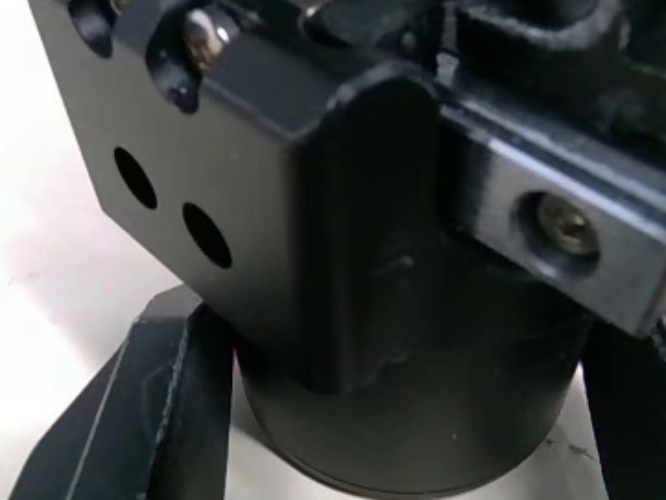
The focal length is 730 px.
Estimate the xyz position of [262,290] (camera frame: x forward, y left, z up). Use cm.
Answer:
(5.7, 0.6, -0.3)

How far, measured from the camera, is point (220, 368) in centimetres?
7.8

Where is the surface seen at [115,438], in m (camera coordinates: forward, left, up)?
(0.062, 0.019, -0.016)

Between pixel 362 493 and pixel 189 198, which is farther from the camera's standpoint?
pixel 362 493

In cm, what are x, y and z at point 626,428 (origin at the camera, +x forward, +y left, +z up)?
(7.5, -3.1, -1.9)

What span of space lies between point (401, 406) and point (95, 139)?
38mm

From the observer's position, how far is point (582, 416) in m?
0.097

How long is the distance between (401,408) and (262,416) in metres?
0.023

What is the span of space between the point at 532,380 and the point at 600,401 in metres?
0.014

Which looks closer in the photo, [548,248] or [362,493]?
[548,248]

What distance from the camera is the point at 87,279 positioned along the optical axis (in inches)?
4.38

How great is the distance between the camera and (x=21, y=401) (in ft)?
0.320

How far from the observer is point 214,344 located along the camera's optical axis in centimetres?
7.7

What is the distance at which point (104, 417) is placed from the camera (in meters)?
0.064

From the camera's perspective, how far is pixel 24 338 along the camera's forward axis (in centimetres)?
10.4

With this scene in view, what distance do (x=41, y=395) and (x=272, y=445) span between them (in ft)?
0.105

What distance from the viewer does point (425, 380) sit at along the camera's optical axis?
0.068 metres

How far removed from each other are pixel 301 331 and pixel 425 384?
0.017 m

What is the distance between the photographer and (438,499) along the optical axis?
0.289ft

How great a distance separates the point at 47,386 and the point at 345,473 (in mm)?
44

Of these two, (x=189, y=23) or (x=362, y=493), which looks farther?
(x=362, y=493)
